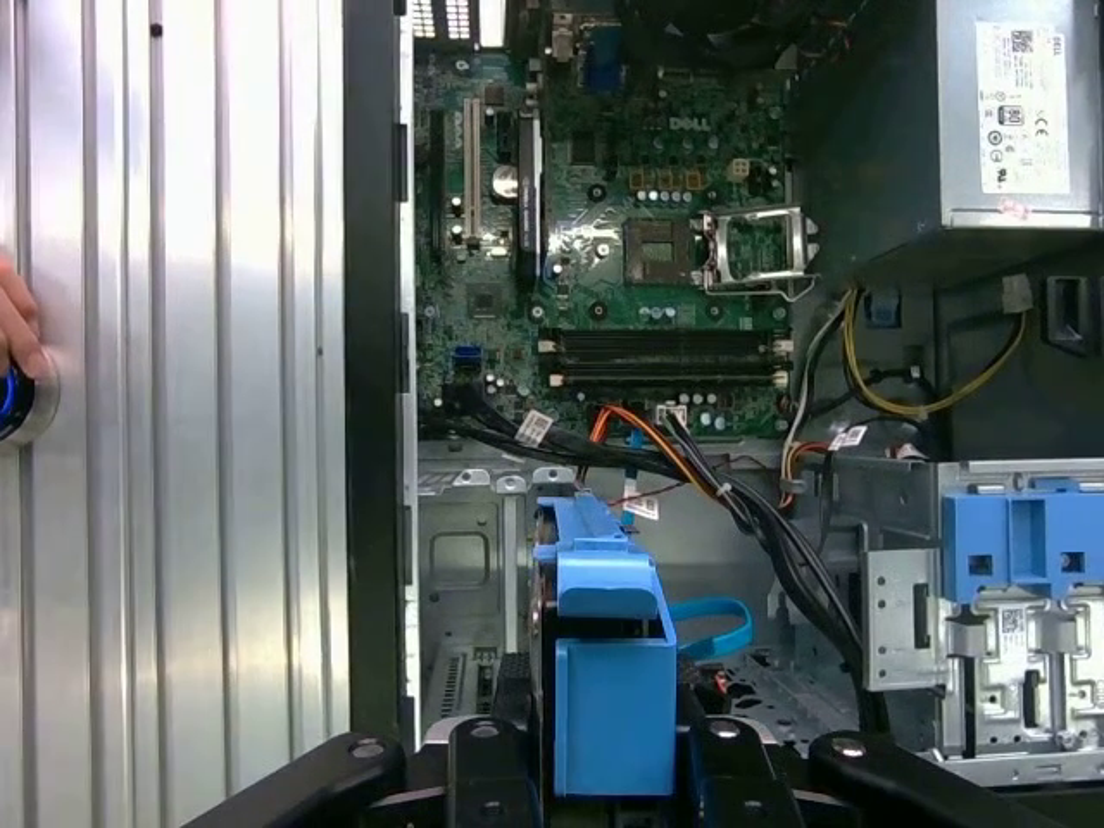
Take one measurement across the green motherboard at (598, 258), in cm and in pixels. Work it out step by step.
Real size ≈ 21.7 cm
Opposite edges: (590, 419), (609, 76)
Size in pixels = √((609 − 590)² + (419 − 76)²) = 344 px
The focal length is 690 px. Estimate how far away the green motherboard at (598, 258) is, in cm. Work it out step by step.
Distance = focal length × real size ÷ size in pixels = 690 × 21.7 ÷ 344 = 43.5 cm
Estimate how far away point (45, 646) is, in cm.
41.8
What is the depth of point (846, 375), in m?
0.425
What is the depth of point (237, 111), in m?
0.435
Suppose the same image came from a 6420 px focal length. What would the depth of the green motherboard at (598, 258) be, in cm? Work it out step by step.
Distance = focal length × real size ÷ size in pixels = 6420 × 21.7 ÷ 344 = 405.0 cm
